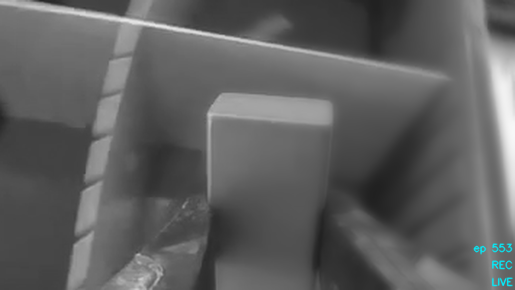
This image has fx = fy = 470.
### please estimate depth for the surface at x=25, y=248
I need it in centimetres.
39.8 cm, roughly.

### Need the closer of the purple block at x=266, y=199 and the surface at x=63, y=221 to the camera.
The purple block at x=266, y=199, by the look of it.

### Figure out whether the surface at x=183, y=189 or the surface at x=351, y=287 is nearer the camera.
The surface at x=351, y=287, by the look of it.

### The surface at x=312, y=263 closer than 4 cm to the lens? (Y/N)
N

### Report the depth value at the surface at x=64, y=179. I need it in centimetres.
It's about 43.2 cm away.

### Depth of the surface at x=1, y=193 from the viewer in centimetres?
About 41.9 cm.

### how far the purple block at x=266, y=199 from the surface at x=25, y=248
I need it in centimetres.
Just about 37.4 cm.

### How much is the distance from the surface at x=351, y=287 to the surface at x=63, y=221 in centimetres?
Best guess: 38.6 cm.

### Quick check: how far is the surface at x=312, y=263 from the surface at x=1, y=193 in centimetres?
Roughly 40.5 cm in a straight line.

